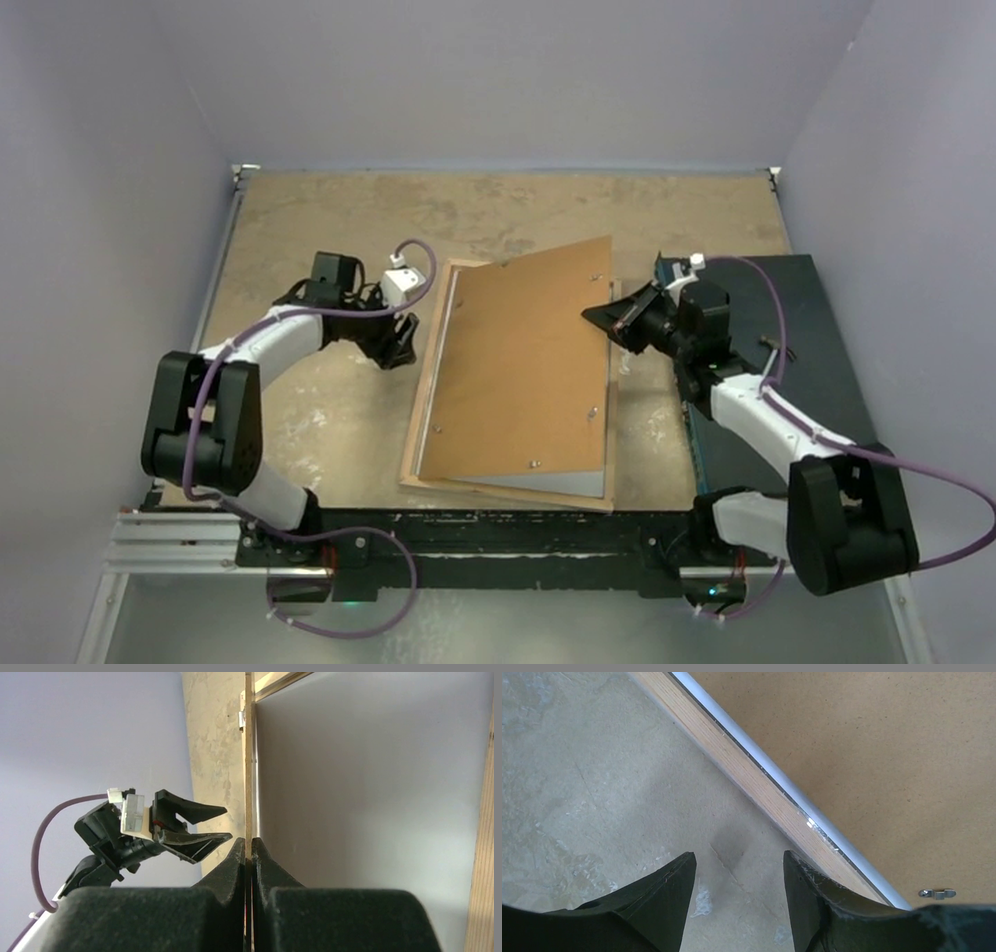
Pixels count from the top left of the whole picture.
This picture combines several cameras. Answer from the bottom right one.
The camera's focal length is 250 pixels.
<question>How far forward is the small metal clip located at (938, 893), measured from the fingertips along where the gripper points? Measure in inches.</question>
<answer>0.4 inches</answer>
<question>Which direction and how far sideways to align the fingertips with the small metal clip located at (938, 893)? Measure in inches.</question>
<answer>6.5 inches right</answer>
